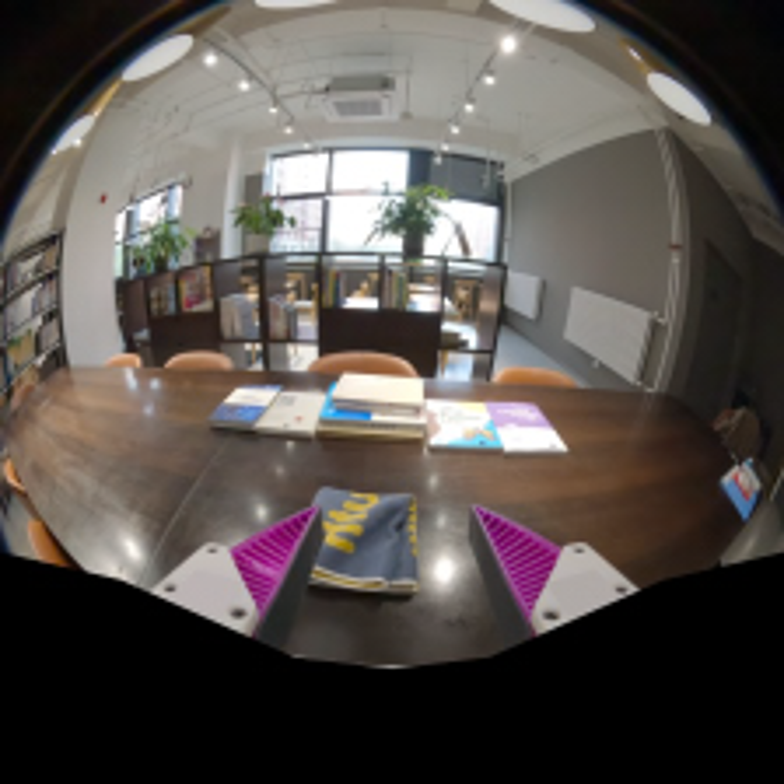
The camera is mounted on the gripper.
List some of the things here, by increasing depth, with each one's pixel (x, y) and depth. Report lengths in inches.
- folded dark gray cloth: [369, 544], 16.5 in
- blue and white book: [334, 414], 29.0 in
- stack of books: [376, 407], 29.5 in
- beige book: [400, 397], 30.1 in
- purple and white book: [523, 428], 30.8 in
- blue and white book: [246, 404], 31.4 in
- blue and white book: [449, 421], 31.9 in
- orange chair: [204, 358], 44.8 in
- orange chair: [512, 376], 44.9 in
- orange chair: [390, 365], 45.1 in
- green potted plant: [411, 215], 62.3 in
- green potted plant: [162, 246], 62.9 in
- green potted plant: [260, 218], 67.5 in
- white radiator: [610, 330], 97.2 in
- white radiator: [523, 292], 184.2 in

